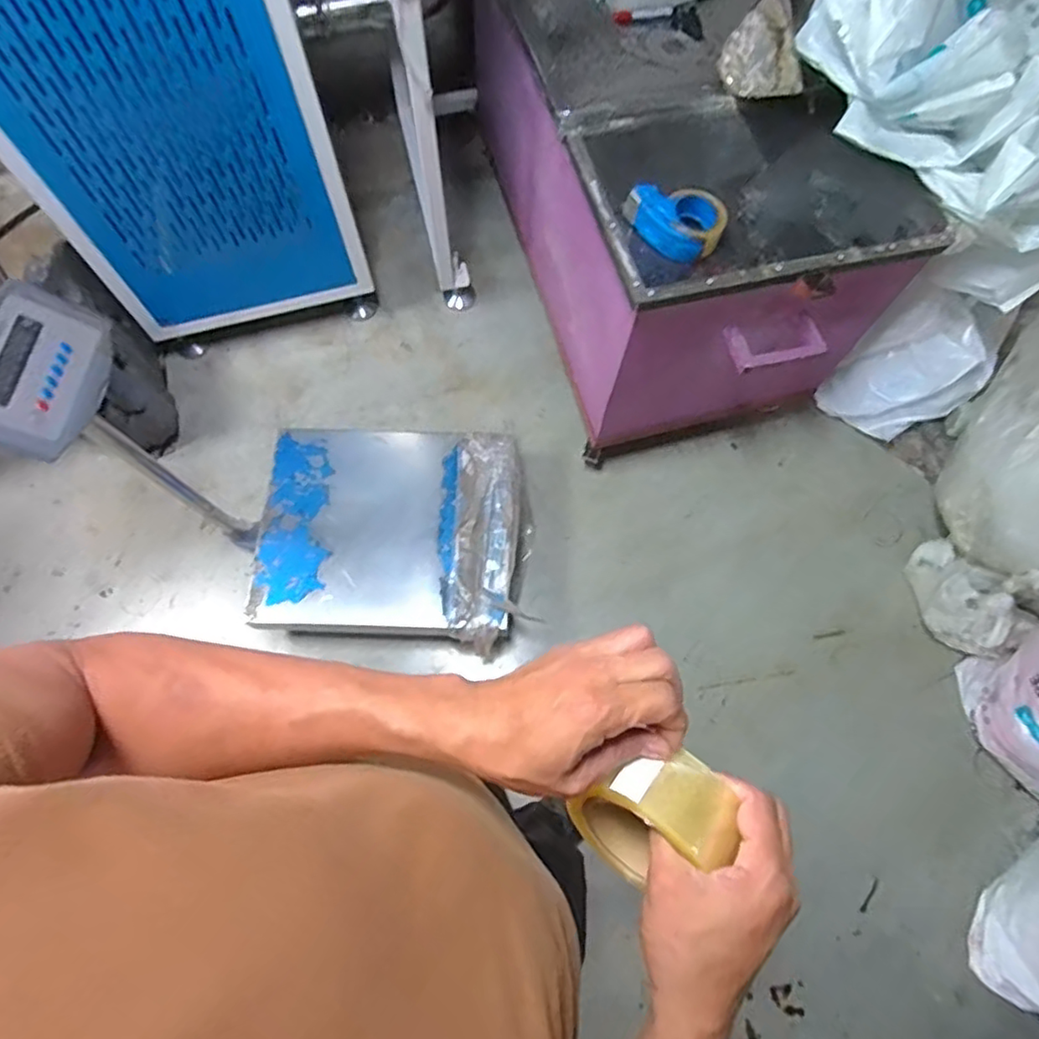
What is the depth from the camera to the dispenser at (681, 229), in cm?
107.8
